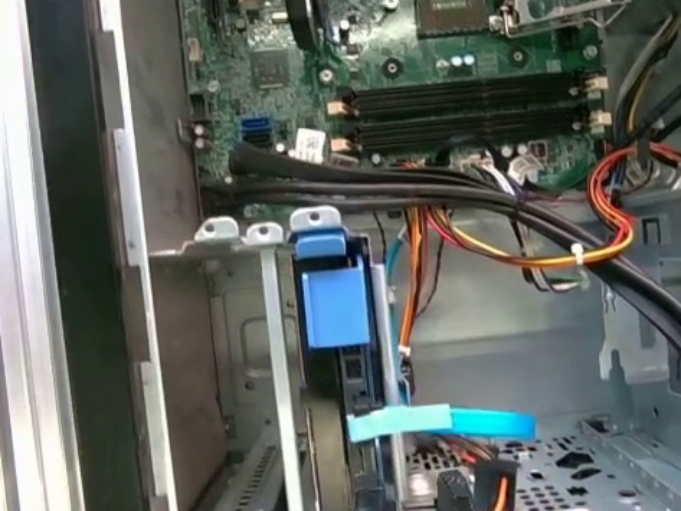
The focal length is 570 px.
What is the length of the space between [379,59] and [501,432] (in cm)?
23.2

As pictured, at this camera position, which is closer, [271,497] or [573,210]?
[271,497]

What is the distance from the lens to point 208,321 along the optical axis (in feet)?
1.14

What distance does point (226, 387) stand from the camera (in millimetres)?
354

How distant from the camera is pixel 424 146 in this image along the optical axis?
33.2cm

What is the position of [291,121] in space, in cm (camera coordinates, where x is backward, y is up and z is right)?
(-33.9, 7.8, -2.8)

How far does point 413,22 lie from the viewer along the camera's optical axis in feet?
1.11

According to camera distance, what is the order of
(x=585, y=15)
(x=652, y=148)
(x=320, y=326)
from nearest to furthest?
(x=320, y=326) < (x=652, y=148) < (x=585, y=15)

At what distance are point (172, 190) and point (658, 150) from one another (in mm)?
255

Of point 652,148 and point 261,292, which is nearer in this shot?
point 652,148

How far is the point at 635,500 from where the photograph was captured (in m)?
0.24

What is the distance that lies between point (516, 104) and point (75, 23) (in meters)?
0.24

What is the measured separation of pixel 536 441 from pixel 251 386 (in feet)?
0.59

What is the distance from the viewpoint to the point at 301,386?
20.3 cm

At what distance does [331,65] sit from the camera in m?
0.34

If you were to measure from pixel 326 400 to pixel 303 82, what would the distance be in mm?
206

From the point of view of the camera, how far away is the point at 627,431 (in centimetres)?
33.2

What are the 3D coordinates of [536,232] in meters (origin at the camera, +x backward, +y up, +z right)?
(-0.283, 0.012, 0.099)

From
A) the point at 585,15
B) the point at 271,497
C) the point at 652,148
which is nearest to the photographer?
the point at 271,497

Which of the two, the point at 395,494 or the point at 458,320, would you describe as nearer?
the point at 395,494

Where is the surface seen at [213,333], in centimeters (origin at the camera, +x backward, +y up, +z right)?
(-35.4, -4.8, -7.7)

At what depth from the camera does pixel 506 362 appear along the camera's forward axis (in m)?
0.35

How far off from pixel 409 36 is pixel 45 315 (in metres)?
0.28
